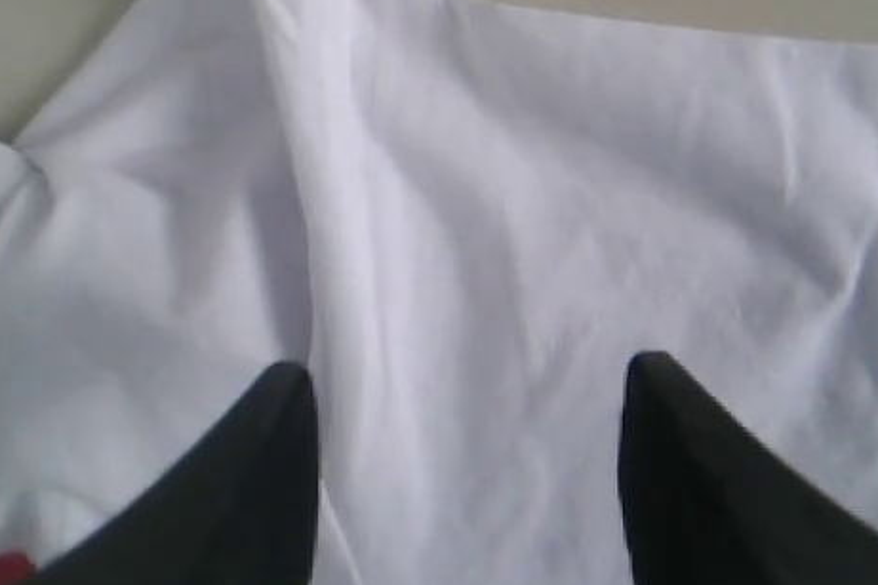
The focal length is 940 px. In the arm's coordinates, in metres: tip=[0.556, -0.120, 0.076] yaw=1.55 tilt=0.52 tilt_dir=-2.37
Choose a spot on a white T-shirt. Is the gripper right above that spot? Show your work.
White T-shirt: at (450, 202)
Where the gripper would land: (602, 327)
Gap right in the picture ≈ -0.036 m
Gap up in the picture ≈ 0.024 m
Picture right, in the arm's axes = (cos(yaw), sin(yaw)) = (cos(1.55), sin(1.55)) = (0.021, 1.000)
Picture up, in the arm's axes = (-sin(yaw), cos(yaw)) = (-1.000, 0.021)
Move = gap right * picture right + gap up * picture up = -0.036 * (0.021, 1.000) + 0.024 * (-1.000, 0.021) = (-0.025, -0.035) m
Goal = tip + move = (0.556, -0.120) + (-0.025, -0.035) = (0.531, -0.155) m
Length of the move = sqrt((-0.025)^2 + (-0.035)^2) = 0.043 m
Lined up (within 0.02 m)? 0.043 >= 0.02, so no
